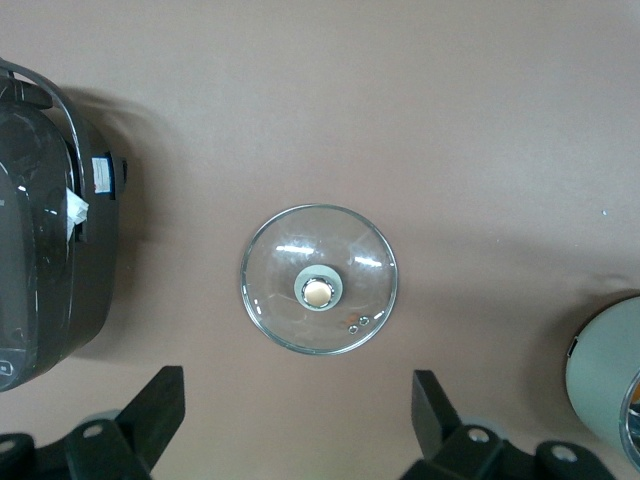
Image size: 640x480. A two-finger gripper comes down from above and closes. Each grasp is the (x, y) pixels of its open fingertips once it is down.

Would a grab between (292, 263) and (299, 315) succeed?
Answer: No

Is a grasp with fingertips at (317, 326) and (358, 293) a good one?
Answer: No

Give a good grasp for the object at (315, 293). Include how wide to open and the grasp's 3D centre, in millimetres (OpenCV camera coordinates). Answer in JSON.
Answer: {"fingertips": [[316, 262], [319, 314]], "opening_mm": 80, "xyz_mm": [-7, 65, 569]}

